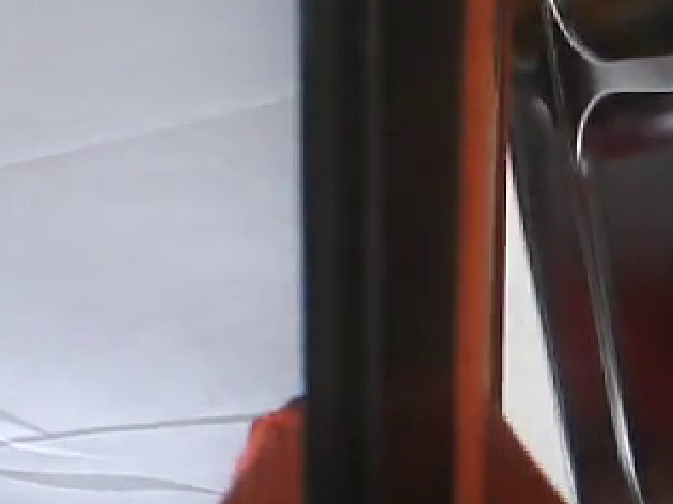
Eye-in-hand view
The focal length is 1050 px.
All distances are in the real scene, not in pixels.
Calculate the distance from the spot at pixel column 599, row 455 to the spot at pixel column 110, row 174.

36 cm.

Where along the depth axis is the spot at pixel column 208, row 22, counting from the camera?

55 cm.

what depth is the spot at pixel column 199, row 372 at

58 cm.

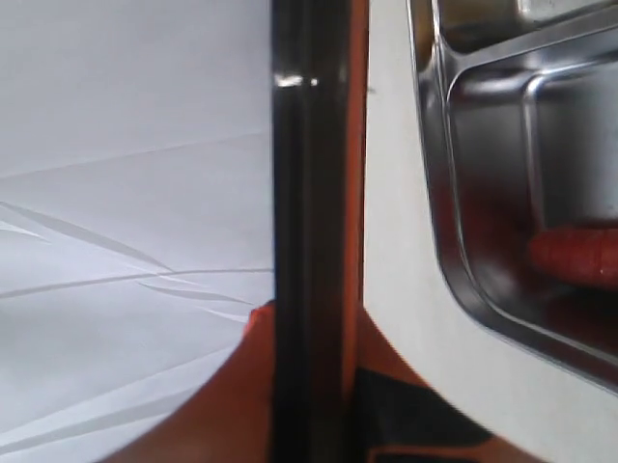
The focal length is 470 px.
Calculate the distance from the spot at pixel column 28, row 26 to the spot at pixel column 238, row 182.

26 cm.

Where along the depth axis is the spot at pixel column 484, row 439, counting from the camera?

6 cm.

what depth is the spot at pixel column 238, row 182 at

57 cm.

